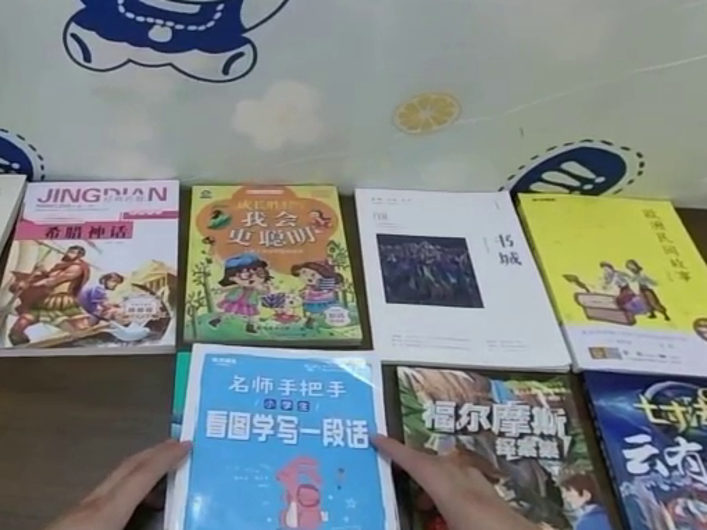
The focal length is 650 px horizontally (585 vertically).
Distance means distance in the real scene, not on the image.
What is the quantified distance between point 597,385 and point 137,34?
52.6cm

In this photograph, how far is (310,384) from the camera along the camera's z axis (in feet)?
1.77

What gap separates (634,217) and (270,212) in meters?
0.40

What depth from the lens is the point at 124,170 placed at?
693mm

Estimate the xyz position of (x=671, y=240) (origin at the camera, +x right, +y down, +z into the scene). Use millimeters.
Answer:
(326, -31, 766)

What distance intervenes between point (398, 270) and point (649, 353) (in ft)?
0.76

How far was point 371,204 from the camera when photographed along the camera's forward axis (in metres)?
0.75

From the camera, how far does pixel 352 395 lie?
54.2cm

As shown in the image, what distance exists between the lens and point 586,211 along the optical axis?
2.555 ft

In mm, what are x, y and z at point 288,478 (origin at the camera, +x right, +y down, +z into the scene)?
(-49, 173, 488)

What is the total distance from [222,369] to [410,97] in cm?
33.4

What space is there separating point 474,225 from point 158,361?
378mm

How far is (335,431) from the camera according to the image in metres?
0.52

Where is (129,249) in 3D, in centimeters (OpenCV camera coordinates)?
(-22.7, -1.6, 63.6)

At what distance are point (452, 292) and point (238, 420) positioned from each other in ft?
0.88

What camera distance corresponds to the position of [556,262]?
2.350ft

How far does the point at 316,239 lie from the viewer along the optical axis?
687mm

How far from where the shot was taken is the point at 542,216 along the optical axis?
2.497 feet
